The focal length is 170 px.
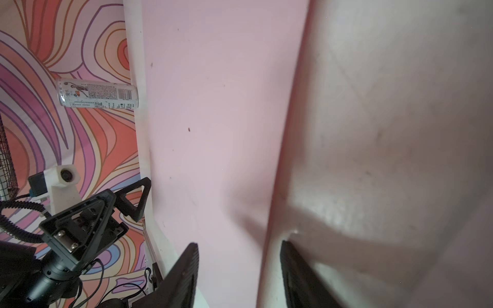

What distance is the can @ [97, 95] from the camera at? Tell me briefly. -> 387 millimeters, roughly.
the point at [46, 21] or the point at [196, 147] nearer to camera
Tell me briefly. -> The closer one is the point at [196, 147].
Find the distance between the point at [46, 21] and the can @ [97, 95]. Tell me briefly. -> Somewhere around 267 millimeters.
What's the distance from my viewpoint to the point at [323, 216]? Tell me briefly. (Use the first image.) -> It's 76 millimeters away.
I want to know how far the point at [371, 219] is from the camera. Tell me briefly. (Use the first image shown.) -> Estimated at 62 millimeters.
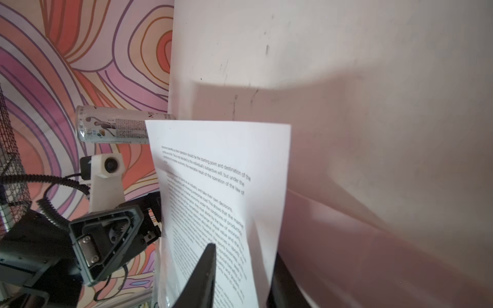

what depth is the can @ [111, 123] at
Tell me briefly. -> It's roughly 278 millimeters from the lens.
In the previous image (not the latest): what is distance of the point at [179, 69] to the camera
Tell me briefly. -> It's about 134 millimeters away.
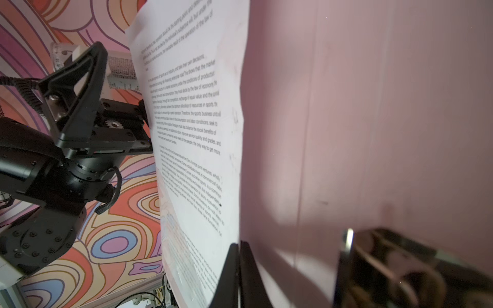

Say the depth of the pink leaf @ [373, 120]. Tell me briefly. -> 47 millimeters.
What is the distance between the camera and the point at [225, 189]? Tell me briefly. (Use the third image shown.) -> Close to 105 millimeters.
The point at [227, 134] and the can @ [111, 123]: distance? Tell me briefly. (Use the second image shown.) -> About 268 millimeters, straight-line.
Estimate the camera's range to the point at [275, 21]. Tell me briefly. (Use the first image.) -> Its depth is about 68 millimeters.
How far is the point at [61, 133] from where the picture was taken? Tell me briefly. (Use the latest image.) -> Close to 148 millimeters.
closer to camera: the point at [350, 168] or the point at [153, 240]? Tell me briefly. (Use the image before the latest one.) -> That's the point at [350, 168].
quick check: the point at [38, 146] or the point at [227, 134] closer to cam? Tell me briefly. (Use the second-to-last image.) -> The closer one is the point at [227, 134].
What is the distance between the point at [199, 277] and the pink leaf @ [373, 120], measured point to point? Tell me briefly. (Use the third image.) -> About 175 millimeters.
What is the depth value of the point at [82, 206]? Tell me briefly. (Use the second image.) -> Approximately 468 millimeters.
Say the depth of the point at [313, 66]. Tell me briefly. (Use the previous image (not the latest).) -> The depth is 82 millimeters.
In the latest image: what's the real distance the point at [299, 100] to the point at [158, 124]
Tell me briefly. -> Best guess: 183 millimeters.
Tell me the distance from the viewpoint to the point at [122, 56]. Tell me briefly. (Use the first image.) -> It's 545 millimeters away.
